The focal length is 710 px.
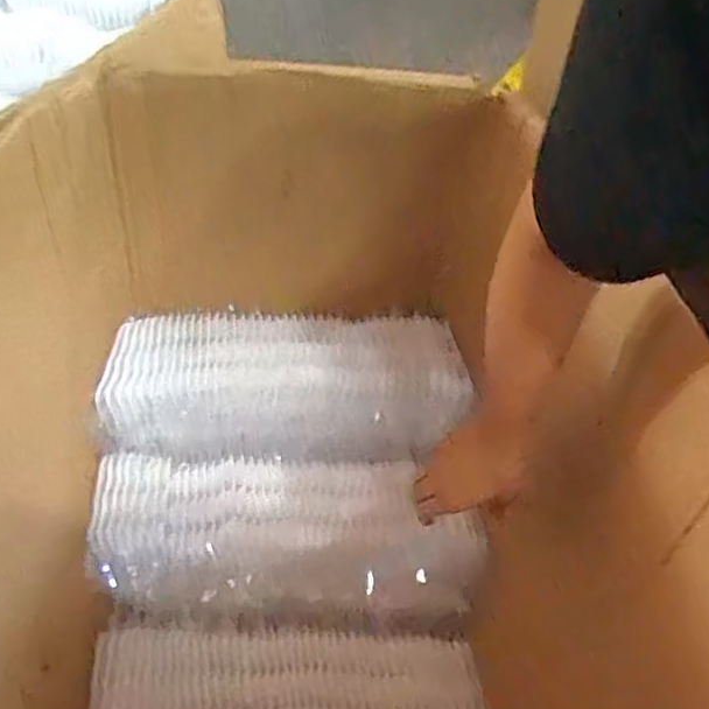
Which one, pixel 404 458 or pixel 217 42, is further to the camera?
pixel 217 42

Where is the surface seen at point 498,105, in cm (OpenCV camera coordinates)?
(14.5, -25.0, 78.0)

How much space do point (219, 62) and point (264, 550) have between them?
69.5cm

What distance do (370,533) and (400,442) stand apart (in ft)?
0.386

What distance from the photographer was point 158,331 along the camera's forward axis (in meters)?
0.836

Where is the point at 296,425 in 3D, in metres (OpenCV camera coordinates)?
(-0.069, 0.085, 0.825)

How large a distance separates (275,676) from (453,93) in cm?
63.1

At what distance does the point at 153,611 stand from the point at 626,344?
556 millimetres

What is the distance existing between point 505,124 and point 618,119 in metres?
0.481

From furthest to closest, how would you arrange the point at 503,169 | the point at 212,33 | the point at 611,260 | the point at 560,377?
the point at 212,33, the point at 503,169, the point at 560,377, the point at 611,260

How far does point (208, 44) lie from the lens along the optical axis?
1013 mm

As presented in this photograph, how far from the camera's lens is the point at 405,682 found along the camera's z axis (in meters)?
0.722

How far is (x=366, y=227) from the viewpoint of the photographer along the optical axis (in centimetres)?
89.2

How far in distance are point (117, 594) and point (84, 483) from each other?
0.437 ft

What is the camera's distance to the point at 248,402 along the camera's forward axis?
807 millimetres

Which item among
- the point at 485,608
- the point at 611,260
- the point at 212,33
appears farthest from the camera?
the point at 212,33

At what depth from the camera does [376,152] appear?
0.824 metres

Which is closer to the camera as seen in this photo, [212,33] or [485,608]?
[485,608]

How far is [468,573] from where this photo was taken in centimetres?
77.3

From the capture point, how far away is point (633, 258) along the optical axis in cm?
38.1

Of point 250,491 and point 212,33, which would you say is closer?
point 250,491

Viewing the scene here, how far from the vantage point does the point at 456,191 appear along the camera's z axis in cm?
88.2

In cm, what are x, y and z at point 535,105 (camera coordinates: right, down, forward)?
(18.2, -24.9, 77.9)
